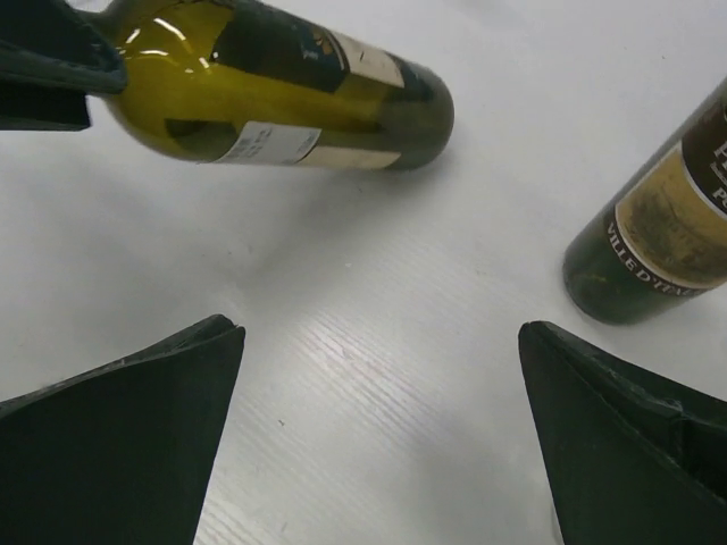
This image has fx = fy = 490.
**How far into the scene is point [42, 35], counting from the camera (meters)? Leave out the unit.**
0.145

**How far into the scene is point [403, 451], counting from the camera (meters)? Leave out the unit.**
0.294

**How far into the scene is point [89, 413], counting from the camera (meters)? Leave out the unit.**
0.079

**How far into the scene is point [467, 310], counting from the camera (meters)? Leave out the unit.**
0.327

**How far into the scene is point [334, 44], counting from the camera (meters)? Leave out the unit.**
0.237

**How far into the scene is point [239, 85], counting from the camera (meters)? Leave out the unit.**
0.198

